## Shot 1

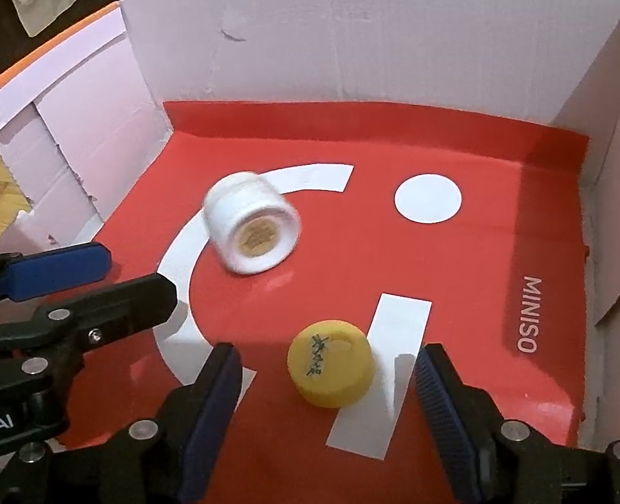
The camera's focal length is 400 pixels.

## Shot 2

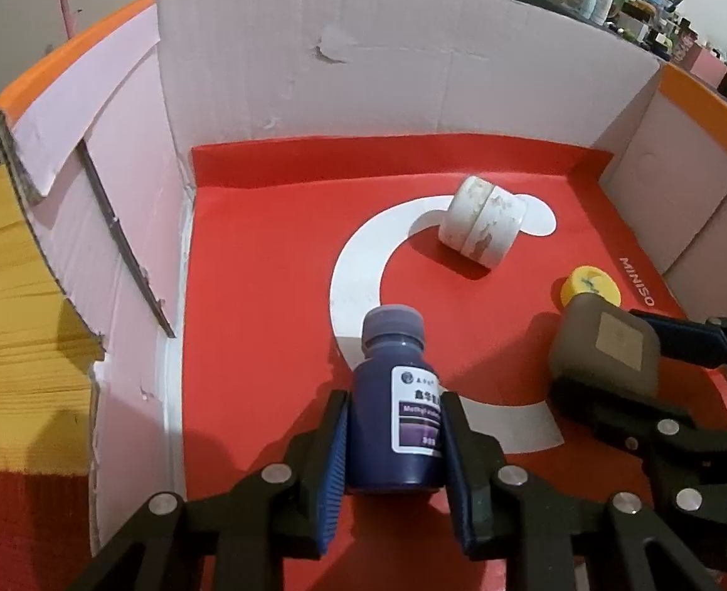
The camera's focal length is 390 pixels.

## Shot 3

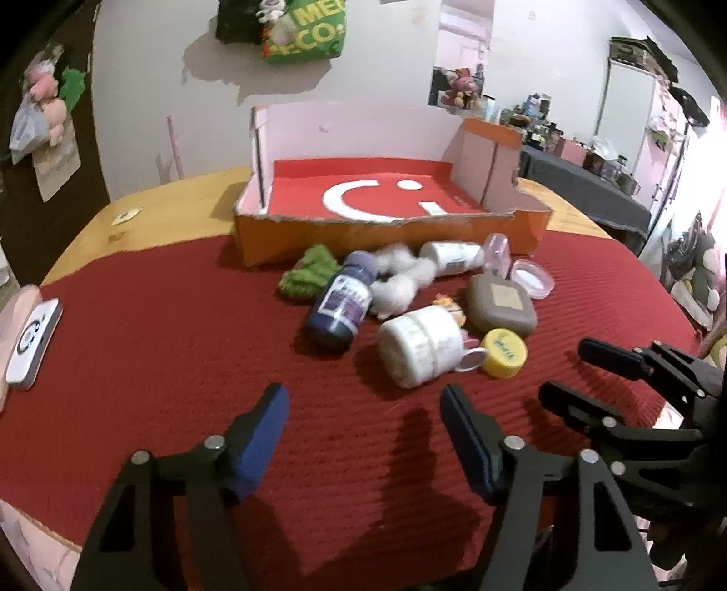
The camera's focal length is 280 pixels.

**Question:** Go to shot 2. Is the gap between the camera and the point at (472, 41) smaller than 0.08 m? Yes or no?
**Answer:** No

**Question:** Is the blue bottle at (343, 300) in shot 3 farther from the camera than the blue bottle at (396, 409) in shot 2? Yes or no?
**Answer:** Yes

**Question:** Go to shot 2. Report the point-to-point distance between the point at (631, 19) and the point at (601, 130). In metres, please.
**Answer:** 1.058 m

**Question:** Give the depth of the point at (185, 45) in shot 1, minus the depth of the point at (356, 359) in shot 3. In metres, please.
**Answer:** 0.056 m

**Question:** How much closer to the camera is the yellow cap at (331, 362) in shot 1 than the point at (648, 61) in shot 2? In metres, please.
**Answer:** 0.022 m

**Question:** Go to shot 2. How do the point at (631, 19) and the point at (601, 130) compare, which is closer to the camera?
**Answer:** The point at (601, 130)

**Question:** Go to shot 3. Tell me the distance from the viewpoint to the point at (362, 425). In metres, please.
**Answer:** 0.123 m

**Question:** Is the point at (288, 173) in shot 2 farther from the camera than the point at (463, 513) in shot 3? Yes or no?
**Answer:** Yes

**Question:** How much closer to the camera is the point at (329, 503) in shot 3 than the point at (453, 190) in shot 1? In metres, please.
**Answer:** 0.085 m

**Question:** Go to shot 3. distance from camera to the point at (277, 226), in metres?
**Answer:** 0.172 m

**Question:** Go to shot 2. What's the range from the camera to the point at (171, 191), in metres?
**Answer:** 0.150 m

